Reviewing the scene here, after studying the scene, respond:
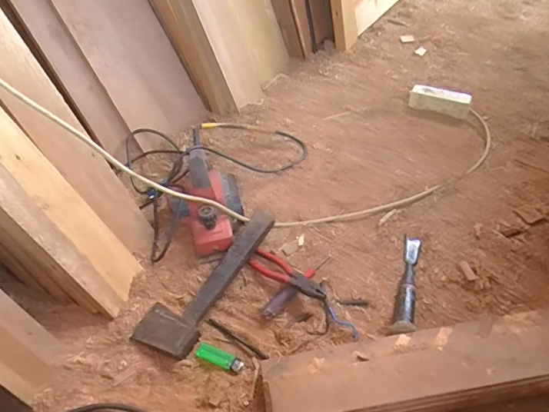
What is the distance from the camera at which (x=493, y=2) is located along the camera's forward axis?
1765 millimetres

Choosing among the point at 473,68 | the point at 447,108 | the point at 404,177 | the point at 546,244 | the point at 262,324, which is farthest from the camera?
the point at 473,68

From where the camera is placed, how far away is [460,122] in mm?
1190

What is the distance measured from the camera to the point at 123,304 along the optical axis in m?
0.801

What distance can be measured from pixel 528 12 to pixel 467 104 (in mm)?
807

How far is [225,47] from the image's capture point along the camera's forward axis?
4.119ft

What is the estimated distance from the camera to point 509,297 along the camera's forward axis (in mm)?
782

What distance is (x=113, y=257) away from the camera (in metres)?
0.791

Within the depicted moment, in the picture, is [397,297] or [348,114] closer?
[397,297]

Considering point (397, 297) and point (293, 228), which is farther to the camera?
point (293, 228)

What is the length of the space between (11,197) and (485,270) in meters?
0.836

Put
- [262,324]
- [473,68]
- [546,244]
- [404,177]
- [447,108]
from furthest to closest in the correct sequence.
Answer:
[473,68]
[447,108]
[404,177]
[546,244]
[262,324]

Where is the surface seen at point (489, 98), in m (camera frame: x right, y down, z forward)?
(0.637, -0.318, 1.275)

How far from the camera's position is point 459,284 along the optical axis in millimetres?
805

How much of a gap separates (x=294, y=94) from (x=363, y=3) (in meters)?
0.500

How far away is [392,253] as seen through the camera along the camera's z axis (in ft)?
2.832

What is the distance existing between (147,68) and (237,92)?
296 mm

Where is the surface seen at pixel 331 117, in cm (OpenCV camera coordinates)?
(16.0, -25.2, 121.9)

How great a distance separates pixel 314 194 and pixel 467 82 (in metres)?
0.698

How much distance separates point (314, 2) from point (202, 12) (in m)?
0.550

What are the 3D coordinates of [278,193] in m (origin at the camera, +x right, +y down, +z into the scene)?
(0.010, -0.030, 1.020)

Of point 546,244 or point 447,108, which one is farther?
point 447,108

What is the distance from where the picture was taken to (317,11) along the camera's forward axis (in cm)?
155.7
